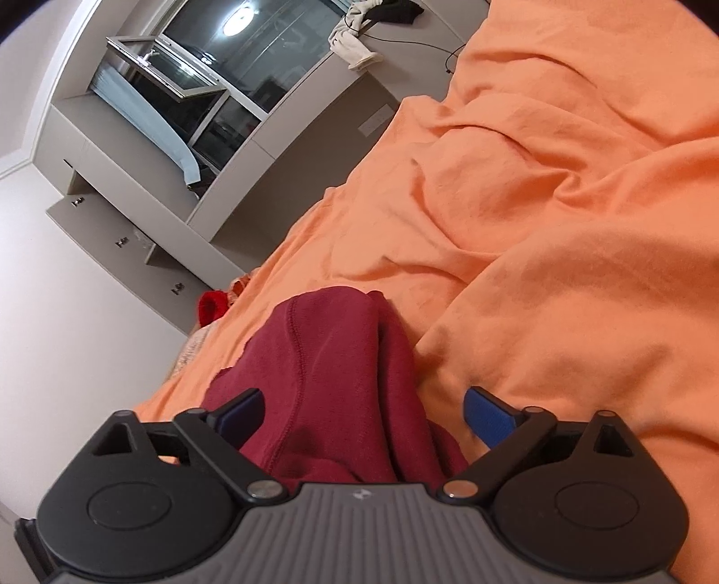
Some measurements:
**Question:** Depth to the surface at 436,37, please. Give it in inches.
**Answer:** It's 46.2 in away.

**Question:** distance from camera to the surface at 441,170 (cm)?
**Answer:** 25.1 cm from the camera.

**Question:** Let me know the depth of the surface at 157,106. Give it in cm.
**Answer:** Approximately 185.8 cm.

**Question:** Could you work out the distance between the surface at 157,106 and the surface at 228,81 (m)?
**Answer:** It comes to 0.632 m.

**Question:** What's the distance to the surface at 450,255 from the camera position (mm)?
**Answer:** Estimated at 199 mm.

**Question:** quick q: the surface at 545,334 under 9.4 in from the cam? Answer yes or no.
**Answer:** Yes.

